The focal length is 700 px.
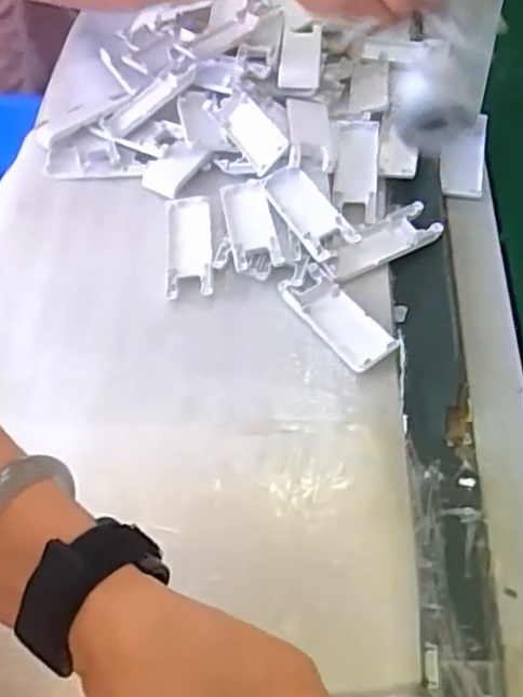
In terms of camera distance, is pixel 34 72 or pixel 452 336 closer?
pixel 452 336

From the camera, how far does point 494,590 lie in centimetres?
44.1

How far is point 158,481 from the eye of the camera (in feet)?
1.593

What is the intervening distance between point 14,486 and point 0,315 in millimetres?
299

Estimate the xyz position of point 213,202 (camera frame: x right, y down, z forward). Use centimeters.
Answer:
(-4.3, -13.0, 61.2)

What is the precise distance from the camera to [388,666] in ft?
1.361

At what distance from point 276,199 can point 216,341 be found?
0.143m

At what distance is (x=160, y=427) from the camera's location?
51.4 cm

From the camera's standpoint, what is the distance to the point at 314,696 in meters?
0.268

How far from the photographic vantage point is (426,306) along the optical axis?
55.3cm

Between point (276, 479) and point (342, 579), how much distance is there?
7.6 centimetres

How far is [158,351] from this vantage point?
55.1cm

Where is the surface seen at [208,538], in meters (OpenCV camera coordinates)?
(-0.034, 0.120, 0.455)

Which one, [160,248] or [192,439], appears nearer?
[192,439]

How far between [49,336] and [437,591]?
34.8cm

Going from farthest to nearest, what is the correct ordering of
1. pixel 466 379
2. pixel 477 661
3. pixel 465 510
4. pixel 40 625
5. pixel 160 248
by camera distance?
1. pixel 160 248
2. pixel 466 379
3. pixel 465 510
4. pixel 477 661
5. pixel 40 625

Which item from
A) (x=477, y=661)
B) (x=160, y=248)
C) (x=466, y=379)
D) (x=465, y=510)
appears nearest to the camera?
(x=477, y=661)

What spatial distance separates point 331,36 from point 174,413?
454 mm

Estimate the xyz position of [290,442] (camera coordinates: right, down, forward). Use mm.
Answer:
(20, 65, 490)

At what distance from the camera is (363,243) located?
597 millimetres

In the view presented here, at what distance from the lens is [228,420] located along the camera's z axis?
0.507 metres

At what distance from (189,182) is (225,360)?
0.657ft
